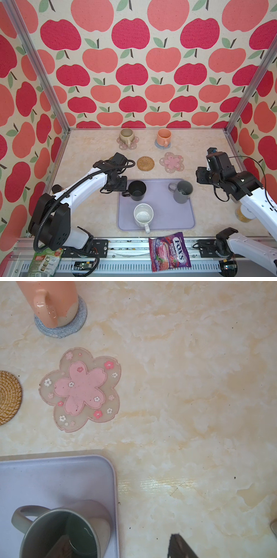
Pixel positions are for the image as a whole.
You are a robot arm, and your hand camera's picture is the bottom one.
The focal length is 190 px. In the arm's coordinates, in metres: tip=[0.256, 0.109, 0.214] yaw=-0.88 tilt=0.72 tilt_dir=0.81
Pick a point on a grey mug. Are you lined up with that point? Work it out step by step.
Grey mug: pixel (41, 533)
Going straight down, the gripper lands at: (131, 508)
Offset right in the image ~ -0.097 m
Offset up in the image ~ -0.017 m
Image right, in the arm's axes = (cos(yaw), sin(yaw)) = (cos(-0.88), sin(-0.88)) = (0.637, -0.771)
Image up, in the arm's axes = (-sin(yaw), cos(yaw)) = (0.771, 0.637)
Move = offset right * image right + offset up * image up = -0.097 * (0.637, -0.771) + (-0.017) * (0.771, 0.637) = (-0.075, 0.064) m
Target = tip + move = (0.256, 0.109) + (-0.075, 0.064) = (0.181, 0.173) m
Distance to move = sqrt((-0.075)**2 + 0.064**2) = 0.099 m
Lined up (within 0.02 m)? 0.099 >= 0.02, so no
